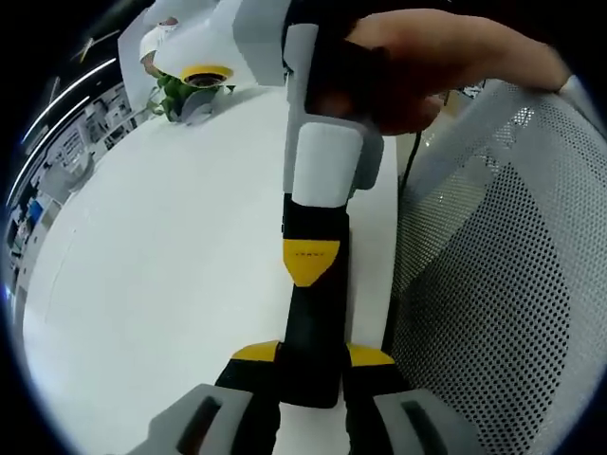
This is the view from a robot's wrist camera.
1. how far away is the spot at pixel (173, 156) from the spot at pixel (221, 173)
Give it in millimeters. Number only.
165
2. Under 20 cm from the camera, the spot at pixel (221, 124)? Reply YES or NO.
NO
